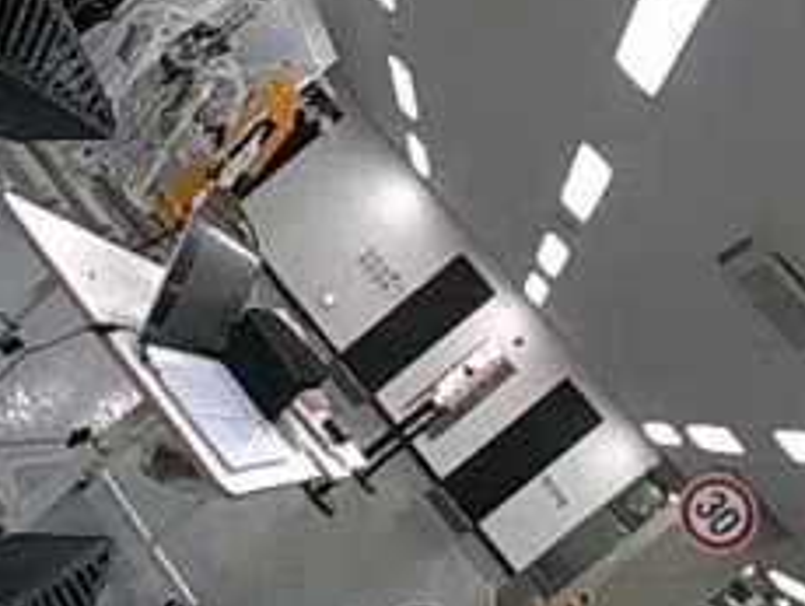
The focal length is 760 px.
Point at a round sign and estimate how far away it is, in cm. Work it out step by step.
Location: (715, 506)
Opposite edges: (680, 513), (757, 513)
Apparent size = 757 - 680 = 77 px
True size: about 46.2 cm
Depth = focal length * true size / apparent size = 760 * 46.2 / 77 = 456.0 cm
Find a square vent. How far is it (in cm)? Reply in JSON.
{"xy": [789, 303], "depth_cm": 392.3}
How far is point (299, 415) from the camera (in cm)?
170.6
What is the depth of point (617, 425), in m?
9.968
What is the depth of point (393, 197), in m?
9.573
